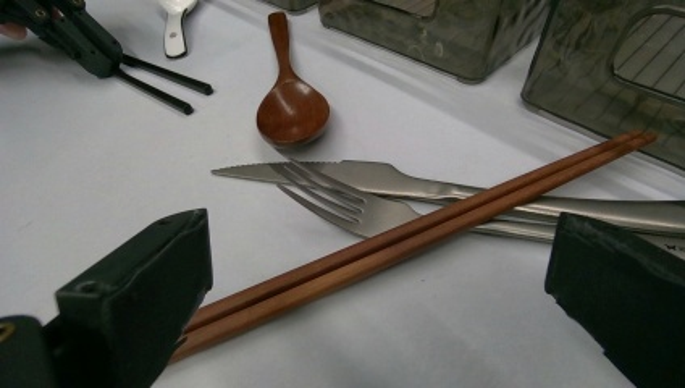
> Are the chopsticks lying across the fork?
Yes, they cross over it.
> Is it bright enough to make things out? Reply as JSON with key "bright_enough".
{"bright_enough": true}
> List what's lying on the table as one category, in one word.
Utensils
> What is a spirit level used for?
It shows whether a surface is level or upright.
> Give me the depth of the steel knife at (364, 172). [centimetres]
~18 cm
